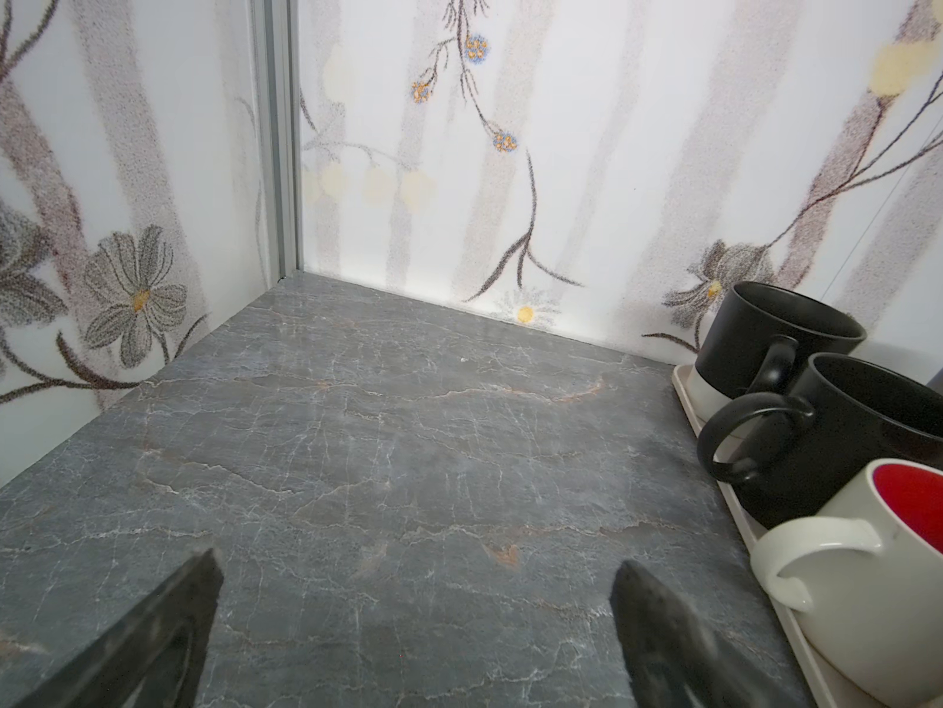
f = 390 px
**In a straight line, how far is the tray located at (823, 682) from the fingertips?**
Approx. 23.7 cm

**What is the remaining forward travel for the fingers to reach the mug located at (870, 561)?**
Approx. 5.7 cm

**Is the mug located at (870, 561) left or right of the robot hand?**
Right

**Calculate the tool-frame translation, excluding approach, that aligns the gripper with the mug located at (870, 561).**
21.1 cm right / 7.5 cm down

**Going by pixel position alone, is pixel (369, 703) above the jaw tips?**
No

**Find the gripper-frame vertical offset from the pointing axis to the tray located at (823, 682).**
12.9 cm down

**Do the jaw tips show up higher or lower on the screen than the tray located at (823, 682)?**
Higher

